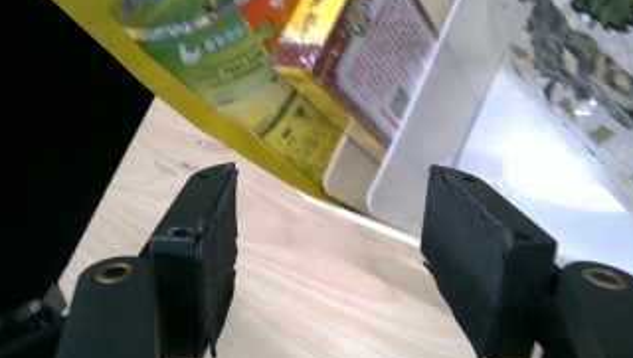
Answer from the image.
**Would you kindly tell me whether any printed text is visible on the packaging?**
Yes, there is.

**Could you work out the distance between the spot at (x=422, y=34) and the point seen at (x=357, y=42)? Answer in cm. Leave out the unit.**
4.4

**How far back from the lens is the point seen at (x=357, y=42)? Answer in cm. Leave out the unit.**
15.6

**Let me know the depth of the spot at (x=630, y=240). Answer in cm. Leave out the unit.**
18.2

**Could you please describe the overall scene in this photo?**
Two black gripper fingers reach over a light wood-grained surface. Beyond them are colourful packages, including a green and yellow one and a box with printed text, beside white plastic containers. The area at the left edge is very dark.

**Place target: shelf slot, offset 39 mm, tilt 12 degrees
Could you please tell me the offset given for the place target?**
The offset given for the place target is 39 mm.

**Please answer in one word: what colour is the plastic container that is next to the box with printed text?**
White.

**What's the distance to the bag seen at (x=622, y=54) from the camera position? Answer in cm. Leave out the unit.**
14.4

